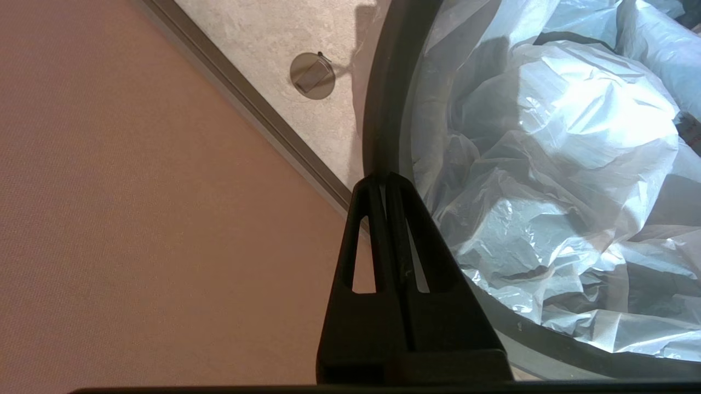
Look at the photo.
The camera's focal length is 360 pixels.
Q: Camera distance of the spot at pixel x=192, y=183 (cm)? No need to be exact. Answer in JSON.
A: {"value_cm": 38}
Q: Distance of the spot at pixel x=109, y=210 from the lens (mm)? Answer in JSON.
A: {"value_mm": 309}
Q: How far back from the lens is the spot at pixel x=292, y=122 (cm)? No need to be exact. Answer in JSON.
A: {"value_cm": 51}
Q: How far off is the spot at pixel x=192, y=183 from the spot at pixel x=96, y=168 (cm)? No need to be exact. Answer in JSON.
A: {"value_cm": 9}
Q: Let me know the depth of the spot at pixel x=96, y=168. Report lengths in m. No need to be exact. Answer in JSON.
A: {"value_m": 0.31}
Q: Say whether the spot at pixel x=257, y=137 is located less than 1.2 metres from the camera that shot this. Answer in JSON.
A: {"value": true}
